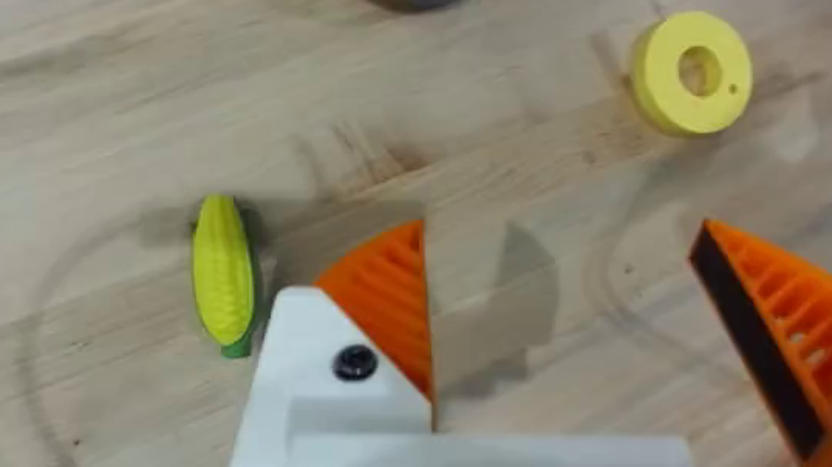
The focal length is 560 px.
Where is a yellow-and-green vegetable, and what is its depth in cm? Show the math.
Location: (223, 269)
Endpoints: (225, 195), (225, 356)
Span in the image = 356 - 195 = 161 px
Real span ≈ 9.3 cm
Depth = focal length * real span / span in the image = 560 * 9.3 / 161 = 32.3 cm
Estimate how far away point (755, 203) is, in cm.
44.8
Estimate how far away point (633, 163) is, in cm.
42.6
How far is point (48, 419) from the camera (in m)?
0.312
